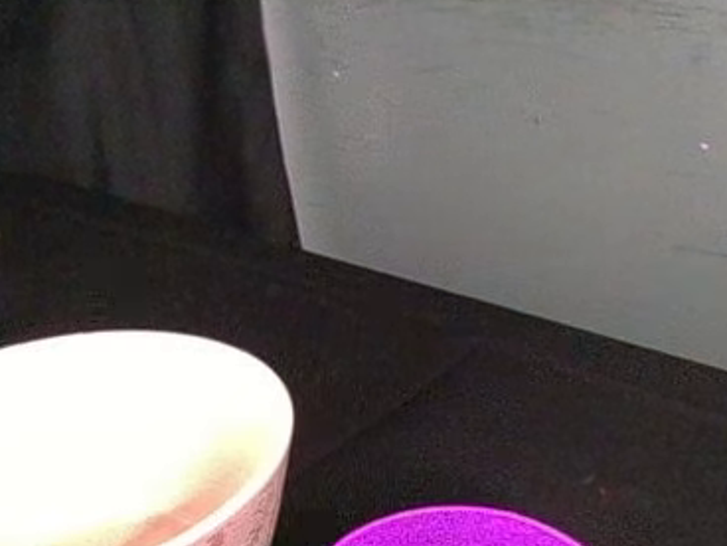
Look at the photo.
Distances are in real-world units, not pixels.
Operator: Straight-line distance, point (530, 535) to point (593, 258)? Reply in plain English.
Robot: The distance of point (530, 535) from point (593, 258) is about 637mm.
Operator: What distance is point (143, 497) from the camera at? Reply in plain English.
Robot: The distance from the camera to point (143, 497) comes out to 282mm.
Operator: Which is farther out, point (277, 404) or point (652, 448)? Reply in plain English.
Robot: Between point (277, 404) and point (652, 448), the more distant from the lens is point (652, 448).
Operator: From the viewpoint of this shot, is point (593, 258) under 300mm away?
Robot: no
Operator: What's the z-distance of point (530, 535) from the camera? Reply in plain English.
Robot: The camera is separated from point (530, 535) by 148mm.
